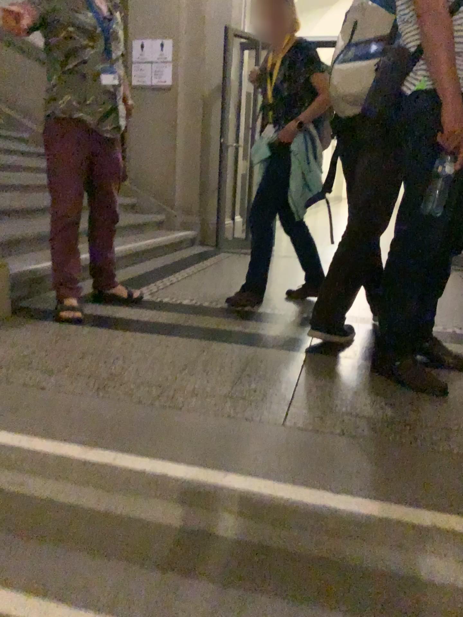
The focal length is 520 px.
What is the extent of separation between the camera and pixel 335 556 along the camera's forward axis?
115 centimetres

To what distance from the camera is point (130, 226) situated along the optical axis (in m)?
4.87

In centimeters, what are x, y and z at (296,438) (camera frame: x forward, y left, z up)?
(137, -18, -36)

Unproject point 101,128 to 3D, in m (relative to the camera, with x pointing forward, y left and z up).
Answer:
(2.45, 0.61, 0.83)

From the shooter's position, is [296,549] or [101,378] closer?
[296,549]

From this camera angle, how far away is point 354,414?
60.4 inches

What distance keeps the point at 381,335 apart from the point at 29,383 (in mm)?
1221

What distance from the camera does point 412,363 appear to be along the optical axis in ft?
6.18

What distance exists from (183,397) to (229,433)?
0.87 feet

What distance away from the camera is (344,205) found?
2.76 meters

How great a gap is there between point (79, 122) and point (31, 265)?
1.03 metres

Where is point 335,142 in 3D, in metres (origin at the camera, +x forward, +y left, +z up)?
(2.62, -0.53, 0.81)

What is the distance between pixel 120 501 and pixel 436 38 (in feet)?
5.02

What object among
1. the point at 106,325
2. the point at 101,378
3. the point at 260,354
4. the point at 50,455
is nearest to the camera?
the point at 50,455

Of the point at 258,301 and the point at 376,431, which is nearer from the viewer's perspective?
the point at 376,431

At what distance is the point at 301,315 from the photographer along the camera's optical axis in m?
2.62

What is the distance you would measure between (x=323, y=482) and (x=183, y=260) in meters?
3.14

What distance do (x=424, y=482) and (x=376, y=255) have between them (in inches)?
42.3

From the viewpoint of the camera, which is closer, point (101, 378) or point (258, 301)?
point (101, 378)

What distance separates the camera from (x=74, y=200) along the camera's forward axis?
2.48 meters

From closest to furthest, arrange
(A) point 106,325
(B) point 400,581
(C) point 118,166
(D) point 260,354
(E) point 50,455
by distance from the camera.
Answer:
1. (B) point 400,581
2. (E) point 50,455
3. (D) point 260,354
4. (A) point 106,325
5. (C) point 118,166

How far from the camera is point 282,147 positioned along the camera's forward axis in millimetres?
2783

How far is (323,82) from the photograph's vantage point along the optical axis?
8.56ft
